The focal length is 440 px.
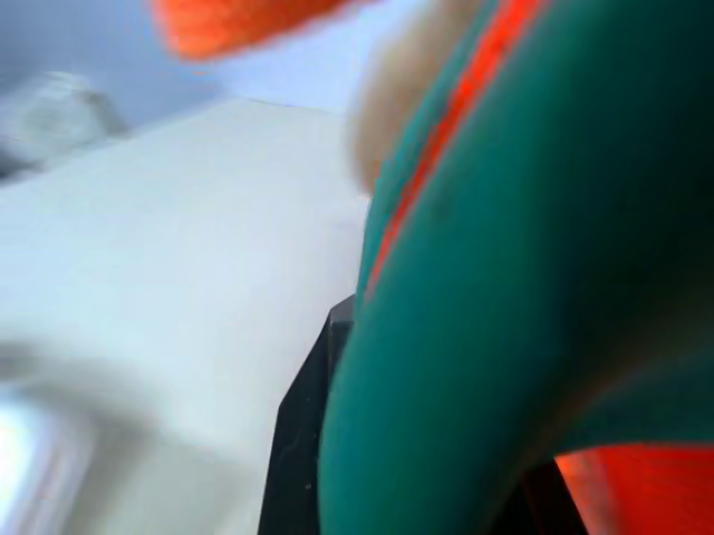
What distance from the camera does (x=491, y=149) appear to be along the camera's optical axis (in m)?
0.055

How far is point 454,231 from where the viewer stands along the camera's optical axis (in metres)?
0.055

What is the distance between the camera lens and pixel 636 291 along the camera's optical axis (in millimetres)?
57

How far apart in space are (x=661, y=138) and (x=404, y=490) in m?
0.051

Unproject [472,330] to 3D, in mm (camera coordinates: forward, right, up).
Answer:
(53, 15, -8)

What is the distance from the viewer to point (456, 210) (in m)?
0.055

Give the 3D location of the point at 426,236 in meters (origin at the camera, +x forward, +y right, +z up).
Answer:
(0.056, 0.010, 0.004)

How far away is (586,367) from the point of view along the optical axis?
0.199 ft

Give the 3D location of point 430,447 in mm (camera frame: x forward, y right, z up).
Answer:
(51, 9, -21)

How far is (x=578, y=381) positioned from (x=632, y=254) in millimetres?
19

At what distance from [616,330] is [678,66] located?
0.110 ft

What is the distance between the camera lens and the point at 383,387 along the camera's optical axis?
0.053 metres

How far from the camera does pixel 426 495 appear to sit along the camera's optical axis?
1.98 inches

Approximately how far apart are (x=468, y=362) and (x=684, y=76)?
0.041 m

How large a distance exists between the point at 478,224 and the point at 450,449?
0.027 meters

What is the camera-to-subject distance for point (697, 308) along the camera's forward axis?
0.195 ft

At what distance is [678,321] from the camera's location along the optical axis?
0.201 ft
